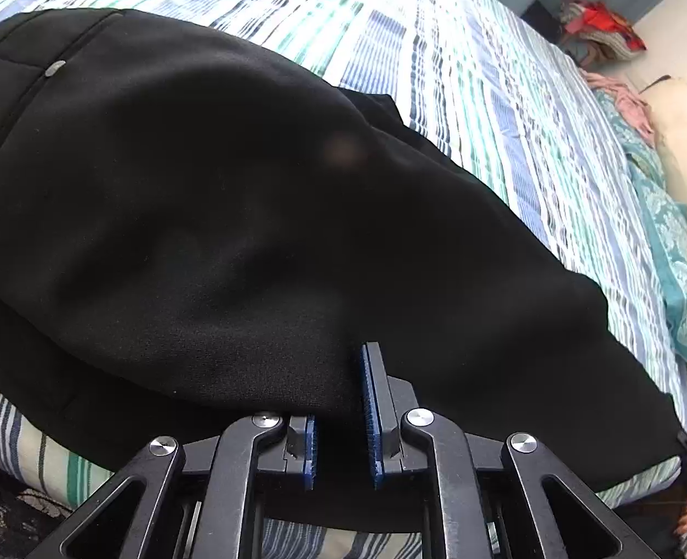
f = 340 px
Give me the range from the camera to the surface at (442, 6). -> 56.7 centimeters.
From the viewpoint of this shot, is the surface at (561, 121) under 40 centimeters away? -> No.
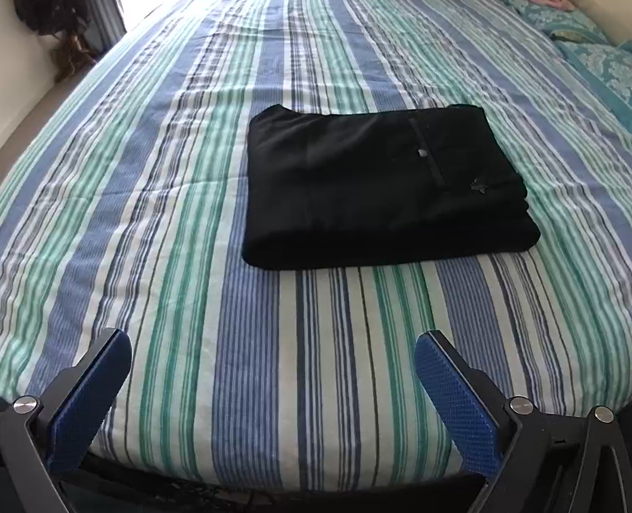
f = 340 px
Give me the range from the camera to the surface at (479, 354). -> 27.4 centimeters.
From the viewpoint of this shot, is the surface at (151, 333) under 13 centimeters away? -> No.
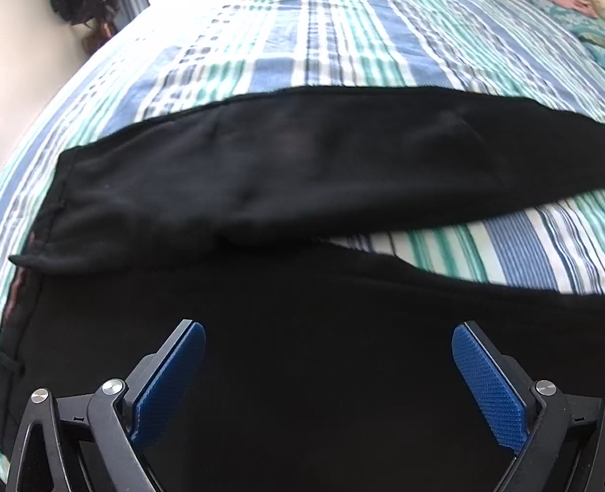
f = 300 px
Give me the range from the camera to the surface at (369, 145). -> 23.2 centimeters.
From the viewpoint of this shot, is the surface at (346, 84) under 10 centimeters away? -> No.
